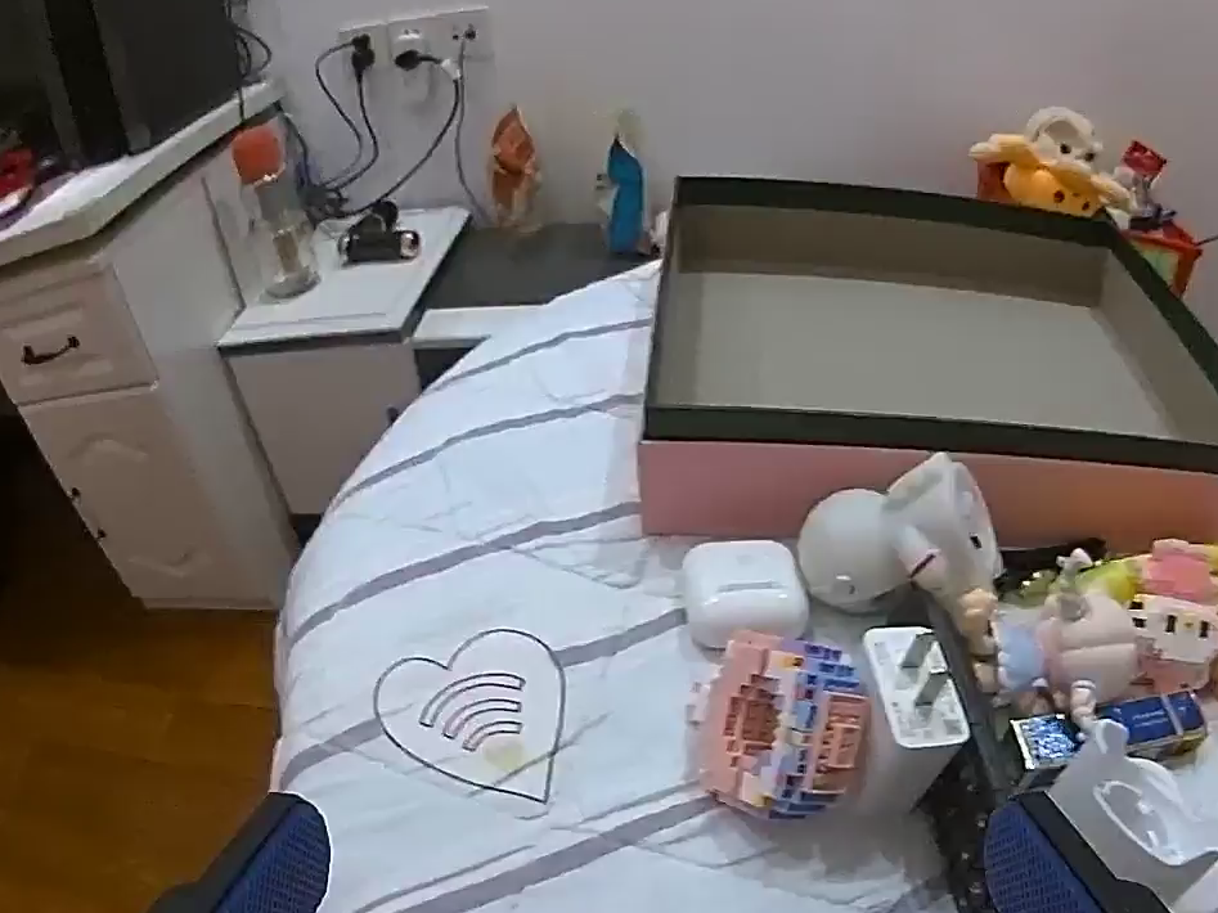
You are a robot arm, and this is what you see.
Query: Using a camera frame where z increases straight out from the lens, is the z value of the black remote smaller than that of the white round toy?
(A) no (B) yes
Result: B
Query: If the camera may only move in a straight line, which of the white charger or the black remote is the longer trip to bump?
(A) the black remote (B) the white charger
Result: B
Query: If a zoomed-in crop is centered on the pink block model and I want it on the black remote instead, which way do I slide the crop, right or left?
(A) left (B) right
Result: B
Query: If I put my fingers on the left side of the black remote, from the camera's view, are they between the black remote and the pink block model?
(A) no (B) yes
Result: B
